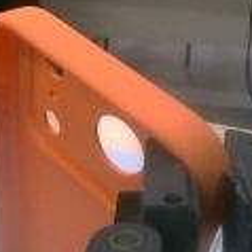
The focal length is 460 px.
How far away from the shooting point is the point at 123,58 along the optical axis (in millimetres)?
2240

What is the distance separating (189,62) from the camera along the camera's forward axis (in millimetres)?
2120

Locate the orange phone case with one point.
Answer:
(79, 161)

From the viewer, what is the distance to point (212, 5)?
1519mm

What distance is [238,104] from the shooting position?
1.800 m

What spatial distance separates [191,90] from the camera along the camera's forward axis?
6.352 ft

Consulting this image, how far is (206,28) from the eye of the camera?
62.11 inches
